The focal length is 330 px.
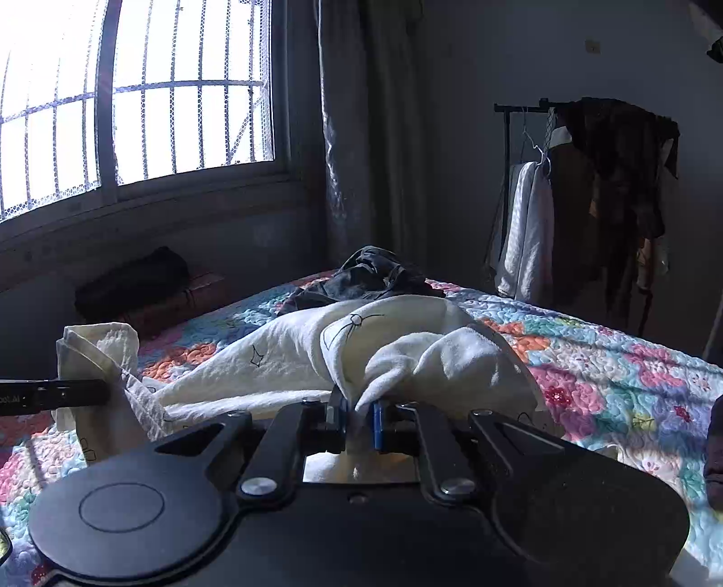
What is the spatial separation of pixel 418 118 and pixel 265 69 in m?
0.664

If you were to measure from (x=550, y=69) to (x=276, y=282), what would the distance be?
135.0 centimetres

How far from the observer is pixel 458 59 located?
105.0 centimetres

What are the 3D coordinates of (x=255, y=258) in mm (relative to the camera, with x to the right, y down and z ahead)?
(-368, -200, 1173)

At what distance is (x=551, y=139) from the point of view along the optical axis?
77.3 centimetres

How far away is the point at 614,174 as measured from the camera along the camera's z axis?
25.07 inches

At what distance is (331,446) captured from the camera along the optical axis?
3.63 inches

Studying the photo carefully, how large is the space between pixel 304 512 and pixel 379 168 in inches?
48.41

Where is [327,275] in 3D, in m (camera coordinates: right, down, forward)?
(-0.087, -0.112, 0.962)

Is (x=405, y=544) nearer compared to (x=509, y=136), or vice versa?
(x=405, y=544)

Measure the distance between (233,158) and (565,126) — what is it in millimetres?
1256

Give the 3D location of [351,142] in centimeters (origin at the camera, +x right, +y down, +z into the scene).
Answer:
(-2.2, -59.2, 106.1)

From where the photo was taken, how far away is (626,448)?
31.6 centimetres

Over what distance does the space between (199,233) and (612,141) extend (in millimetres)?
1275

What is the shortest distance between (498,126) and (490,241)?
455mm

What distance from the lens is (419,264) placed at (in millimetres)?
1322

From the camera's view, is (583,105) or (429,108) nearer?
(583,105)

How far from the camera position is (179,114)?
1027 millimetres

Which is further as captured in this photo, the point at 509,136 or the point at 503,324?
the point at 509,136

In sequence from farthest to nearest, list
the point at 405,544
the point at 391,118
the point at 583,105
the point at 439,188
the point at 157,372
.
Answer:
1. the point at 439,188
2. the point at 391,118
3. the point at 583,105
4. the point at 157,372
5. the point at 405,544

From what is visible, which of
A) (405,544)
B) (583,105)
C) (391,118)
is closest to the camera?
(405,544)

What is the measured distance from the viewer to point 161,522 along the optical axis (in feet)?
0.137

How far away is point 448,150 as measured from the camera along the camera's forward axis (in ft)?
3.947
